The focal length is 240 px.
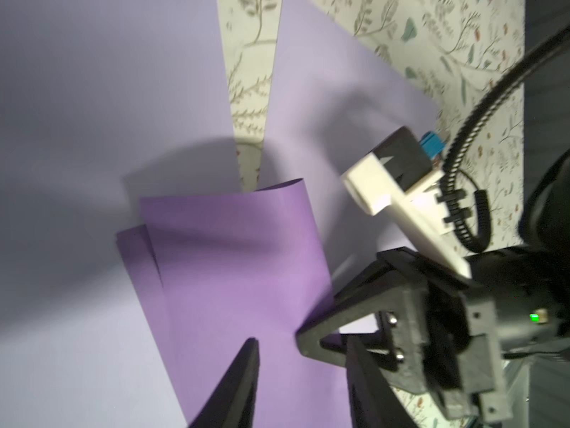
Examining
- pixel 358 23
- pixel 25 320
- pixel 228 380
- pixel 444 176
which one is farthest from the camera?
pixel 358 23

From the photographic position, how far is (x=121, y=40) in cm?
12.1

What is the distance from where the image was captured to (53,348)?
114 mm

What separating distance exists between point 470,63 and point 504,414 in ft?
1.23

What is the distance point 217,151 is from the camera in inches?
5.76

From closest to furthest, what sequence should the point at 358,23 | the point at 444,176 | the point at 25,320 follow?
the point at 25,320 → the point at 444,176 → the point at 358,23

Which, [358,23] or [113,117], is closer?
[113,117]

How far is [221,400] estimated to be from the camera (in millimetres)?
66

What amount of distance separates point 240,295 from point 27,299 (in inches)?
3.58

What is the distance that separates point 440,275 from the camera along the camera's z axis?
13.4 cm

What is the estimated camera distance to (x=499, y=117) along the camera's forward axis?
369 mm

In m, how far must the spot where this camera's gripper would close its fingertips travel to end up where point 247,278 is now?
0.06

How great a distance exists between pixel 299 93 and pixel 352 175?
8.0cm

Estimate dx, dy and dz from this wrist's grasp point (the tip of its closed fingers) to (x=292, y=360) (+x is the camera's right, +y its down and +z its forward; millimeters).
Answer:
(-1, 39, 60)

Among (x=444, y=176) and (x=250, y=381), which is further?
(x=444, y=176)

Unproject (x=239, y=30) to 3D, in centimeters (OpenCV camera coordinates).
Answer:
(-2.8, -10.6, 15.0)

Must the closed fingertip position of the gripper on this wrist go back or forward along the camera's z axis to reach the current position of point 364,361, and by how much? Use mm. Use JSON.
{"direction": "back", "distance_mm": 18}

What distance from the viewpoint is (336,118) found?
191 millimetres

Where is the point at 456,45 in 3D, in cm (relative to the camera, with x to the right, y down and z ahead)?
(21.6, -19.8, 28.6)

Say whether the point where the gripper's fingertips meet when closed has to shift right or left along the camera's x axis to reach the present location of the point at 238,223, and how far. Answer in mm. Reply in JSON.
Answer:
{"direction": "left", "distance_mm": 31}

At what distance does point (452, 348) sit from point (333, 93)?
6.92 inches

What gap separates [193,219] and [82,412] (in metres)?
0.10

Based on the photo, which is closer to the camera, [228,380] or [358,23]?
[228,380]

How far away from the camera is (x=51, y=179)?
11.2 centimetres

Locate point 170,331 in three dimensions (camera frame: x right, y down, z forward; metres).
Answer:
(-0.063, 0.061, 0.137)

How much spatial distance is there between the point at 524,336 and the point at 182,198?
196mm

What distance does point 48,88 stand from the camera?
110mm
